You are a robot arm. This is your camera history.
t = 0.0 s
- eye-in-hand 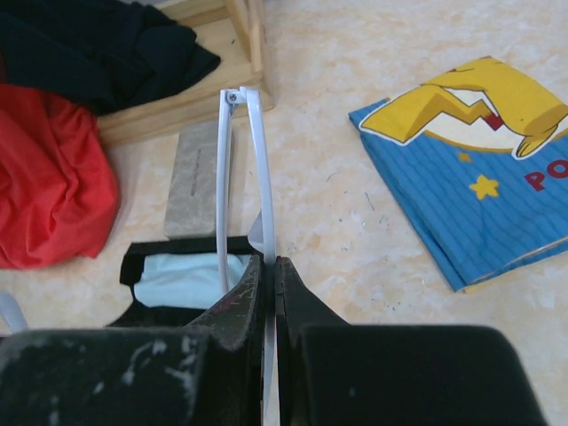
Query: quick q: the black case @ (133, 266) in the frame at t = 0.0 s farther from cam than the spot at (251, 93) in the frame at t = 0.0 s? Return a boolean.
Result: true
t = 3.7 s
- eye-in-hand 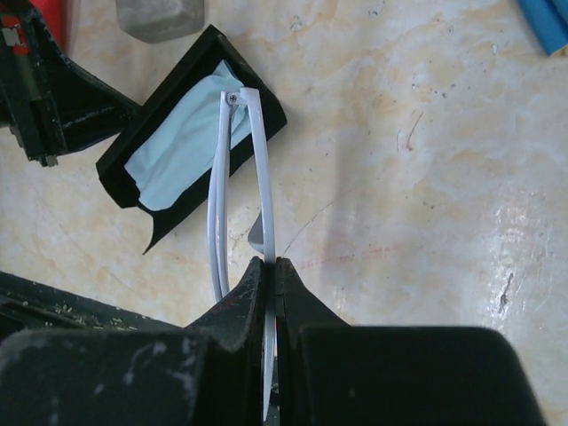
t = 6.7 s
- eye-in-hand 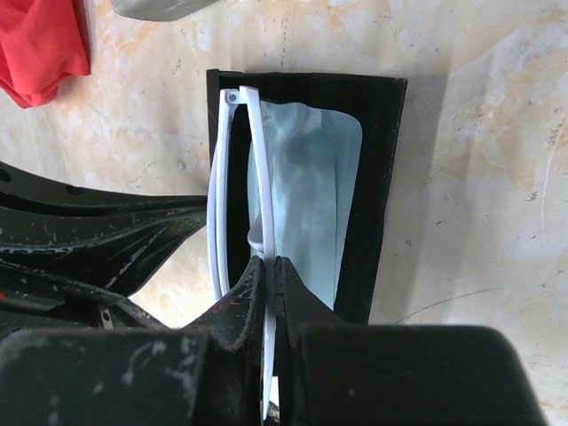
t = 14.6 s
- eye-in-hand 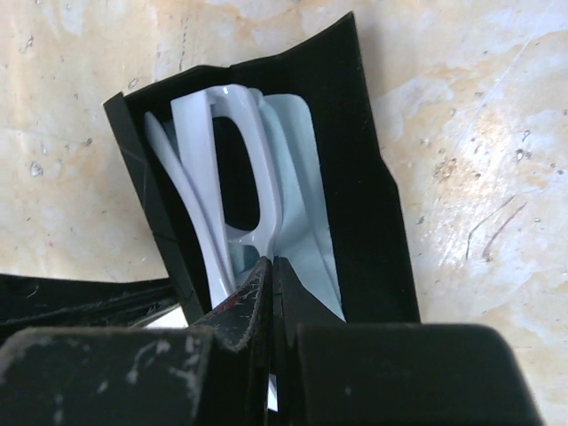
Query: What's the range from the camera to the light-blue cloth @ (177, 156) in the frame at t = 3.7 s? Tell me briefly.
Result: Close to 298 millimetres.
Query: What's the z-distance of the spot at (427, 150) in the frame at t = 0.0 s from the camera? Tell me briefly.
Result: I'd say 380 millimetres.
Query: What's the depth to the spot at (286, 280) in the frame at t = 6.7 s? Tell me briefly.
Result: Approximately 112 millimetres.
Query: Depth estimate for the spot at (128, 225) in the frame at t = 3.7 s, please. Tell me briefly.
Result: Estimated at 336 millimetres.
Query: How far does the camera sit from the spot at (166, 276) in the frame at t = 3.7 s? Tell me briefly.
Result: The depth is 324 millimetres.
